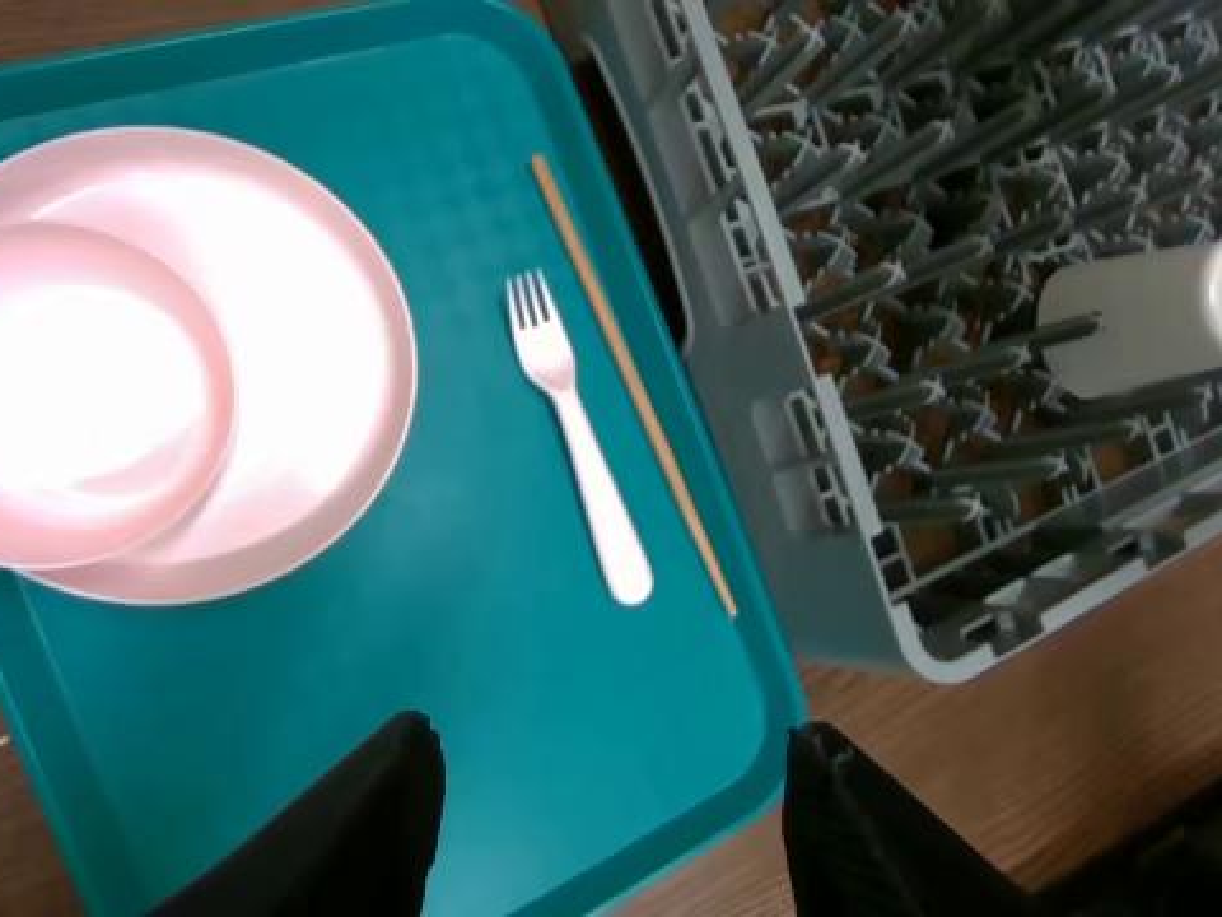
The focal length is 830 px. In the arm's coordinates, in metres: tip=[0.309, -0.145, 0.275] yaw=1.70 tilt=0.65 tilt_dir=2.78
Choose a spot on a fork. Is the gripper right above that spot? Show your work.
Fork: pixel (538, 327)
Where the gripper would land: (393, 600)
Offset right in the picture ≈ 0.059 m
Offset up in the picture ≈ 0.123 m
Picture right, in the arm's axes = (cos(yaw), sin(yaw)) = (cos(1.70), sin(1.70)) = (-0.129, 0.992)
Picture up, in the arm's axes = (-sin(yaw), cos(yaw)) = (-0.992, -0.129)
Move = offset right × picture right + offset up × picture up = 0.059 × (-0.129, 0.992) + 0.123 × (-0.992, -0.129) = (-0.130, 0.043) m
Target = tip + move = (0.309, -0.145) + (-0.130, 0.043) = (0.179, -0.102) m
Length of the move = √((-0.130)² + 0.043²) = 0.137 m
Lined up (within 0.02 m)? 0.137 ≥ 0.02, so no
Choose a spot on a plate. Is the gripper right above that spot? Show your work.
Plate: pixel (187, 192)
Where the gripper would land: (393, 600)
Offset right in the picture ≈ -0.089 m
Offset up in the picture ≈ 0.165 m
Picture right, in the arm's axes = (cos(yaw), sin(yaw)) = (cos(1.70), sin(1.70)) = (-0.129, 0.992)
Picture up, in the arm's axes = (-sin(yaw), cos(yaw)) = (-0.992, -0.129)
Move = offset right × picture right + offset up × picture up = -0.089 × (-0.129, 0.992) + 0.165 × (-0.992, -0.129) = (-0.152, -0.110) m
Target = tip + move = (0.309, -0.145) + (-0.152, -0.110) = (0.157, -0.255) m
Length of the move = √((-0.152)² + (-0.110)²) = 0.188 m
Lined up (within 0.02 m)? 0.188 ≥ 0.02, so no
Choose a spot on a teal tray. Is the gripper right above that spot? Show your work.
Teal tray: pixel (609, 709)
Where the gripper would land: (393, 600)
Offset right in the picture ≈ 0.100 m
Offset up in the picture ≈ -0.051 m
Picture right, in the arm's axes = (cos(yaw), sin(yaw)) = (cos(1.70), sin(1.70)) = (-0.129, 0.992)
Picture up, in the arm's axes = (-sin(yaw), cos(yaw)) = (-0.992, -0.129)
Move = offset right × picture right + offset up × picture up = 0.100 × (-0.129, 0.992) + (-0.051) × (-0.992, -0.129) = (0.038, 0.106) m
Target = tip + move = (0.309, -0.145) + (0.038, 0.106) = (0.347, -0.039) m
Length of the move = √(0.038² + 0.106²) = 0.113 m
Lined up (within 0.02 m)? 0.113 ≥ 0.02, so no
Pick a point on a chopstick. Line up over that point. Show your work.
Chopstick: pixel (538, 164)
Where the gripper would land: (393, 600)
Offset right in the picture ≈ 0.059 m
Offset up in the picture ≈ 0.203 m
Picture right, in the arm's axes = (cos(yaw), sin(yaw)) = (cos(1.70), sin(1.70)) = (-0.129, 0.992)
Picture up, in the arm's axes = (-sin(yaw), cos(yaw)) = (-0.992, -0.129)
Move = offset right × picture right + offset up × picture up = 0.059 × (-0.129, 0.992) + 0.203 × (-0.992, -0.129) = (-0.209, 0.032) m
Target = tip + move = (0.309, -0.145) + (-0.209, 0.032) = (0.100, -0.113) m
Length of the move = √((-0.209)² + 0.032²) = 0.211 m
Lined up to begin with (within 0.02 m)? 0.211 ≥ 0.02, so no
